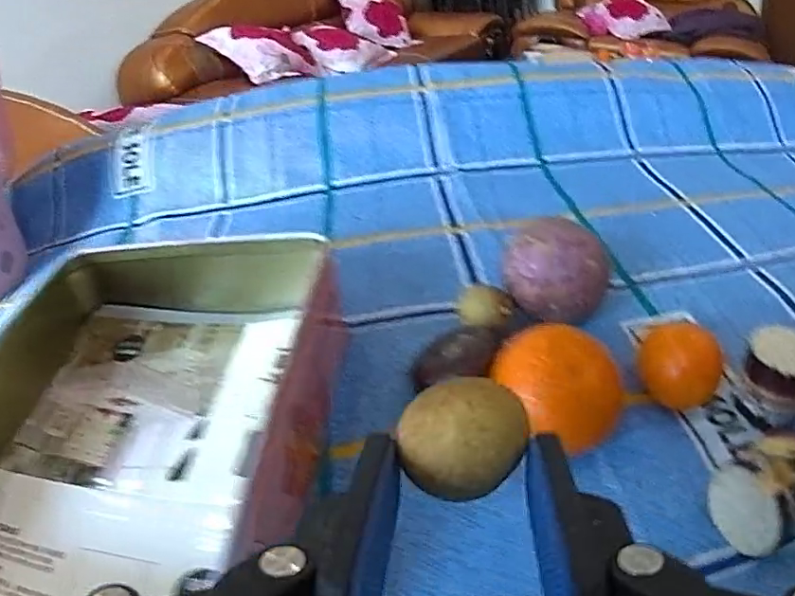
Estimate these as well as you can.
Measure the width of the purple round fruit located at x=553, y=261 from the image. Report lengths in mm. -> Best guess: 46mm.
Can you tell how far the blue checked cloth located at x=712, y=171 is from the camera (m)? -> The blue checked cloth located at x=712, y=171 sits about 0.411m away.
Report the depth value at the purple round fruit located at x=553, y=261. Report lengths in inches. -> I'd estimate 9.5in.
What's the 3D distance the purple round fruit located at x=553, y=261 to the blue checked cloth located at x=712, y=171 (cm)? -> ~24.4cm
